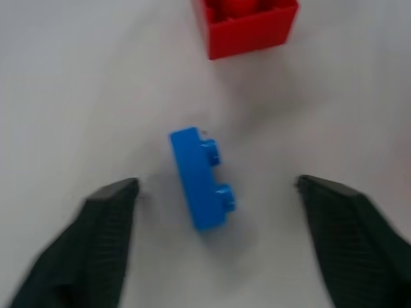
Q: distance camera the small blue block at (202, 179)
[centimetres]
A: 9.3
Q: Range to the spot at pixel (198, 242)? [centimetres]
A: 9.8
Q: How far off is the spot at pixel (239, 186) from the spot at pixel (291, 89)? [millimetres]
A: 42
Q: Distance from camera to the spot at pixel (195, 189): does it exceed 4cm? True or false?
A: true
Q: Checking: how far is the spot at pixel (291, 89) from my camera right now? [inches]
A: 4.5
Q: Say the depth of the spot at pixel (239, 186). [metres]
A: 0.104
